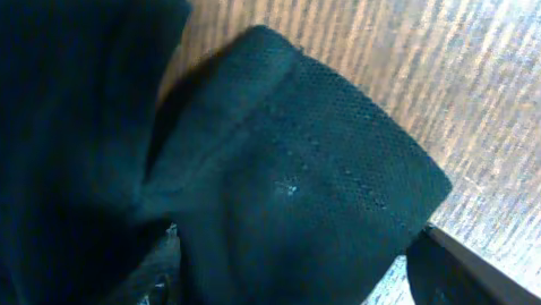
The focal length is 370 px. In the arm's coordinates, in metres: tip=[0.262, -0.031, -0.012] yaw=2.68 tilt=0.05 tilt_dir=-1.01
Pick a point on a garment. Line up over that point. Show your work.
Garment: pixel (298, 189)
Where the gripper would land: (295, 240)
Gap right in the picture ≈ 0.000 m
Gap up in the picture ≈ 0.019 m
Picture right, in the arm's axes = (cos(yaw), sin(yaw)) = (cos(2.68), sin(2.68)) = (-0.895, 0.445)
Picture up, in the arm's axes = (-sin(yaw), cos(yaw)) = (-0.445, -0.895)
Move = gap right × picture right + gap up × picture up = 0.000 × (-0.895, 0.445) + 0.019 × (-0.445, -0.895) = (-0.008, -0.017) m
Target = tip + move = (0.262, -0.031) + (-0.008, -0.017) = (0.254, -0.048) m
Length of the move = √((-0.008)² + (-0.017)²) = 0.019 m
Lined up already (within 0.02 m)? 0.019 < 0.02, so yes
